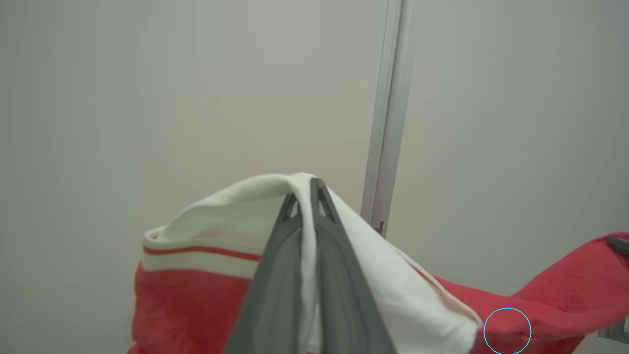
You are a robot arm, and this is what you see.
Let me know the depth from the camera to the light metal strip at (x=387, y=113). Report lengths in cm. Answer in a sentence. I'd estimate 45.4 centimeters.
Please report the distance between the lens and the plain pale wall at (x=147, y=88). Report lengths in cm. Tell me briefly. Maybe 33.9 centimeters.
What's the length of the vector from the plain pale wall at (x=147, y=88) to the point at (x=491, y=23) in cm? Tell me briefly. About 66.0 centimeters apart.
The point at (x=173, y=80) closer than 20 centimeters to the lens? No.
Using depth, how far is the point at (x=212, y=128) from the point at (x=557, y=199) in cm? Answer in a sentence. It comes to 87.3 centimeters.
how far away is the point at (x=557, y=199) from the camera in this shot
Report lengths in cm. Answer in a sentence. That's 62.7 centimeters.
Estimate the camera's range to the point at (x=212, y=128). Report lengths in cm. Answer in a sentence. I'd say 37.0 centimeters.
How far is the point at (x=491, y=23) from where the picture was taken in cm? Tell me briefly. Somewhere near 48.7 centimeters.
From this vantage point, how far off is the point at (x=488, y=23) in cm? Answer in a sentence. That's 48.6 centimeters.
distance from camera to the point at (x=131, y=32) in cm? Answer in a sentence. That's 32.5 centimeters.
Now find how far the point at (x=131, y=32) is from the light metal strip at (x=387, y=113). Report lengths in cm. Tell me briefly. 42.6 centimeters
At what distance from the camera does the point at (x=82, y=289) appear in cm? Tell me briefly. Estimated at 35.0 centimeters.
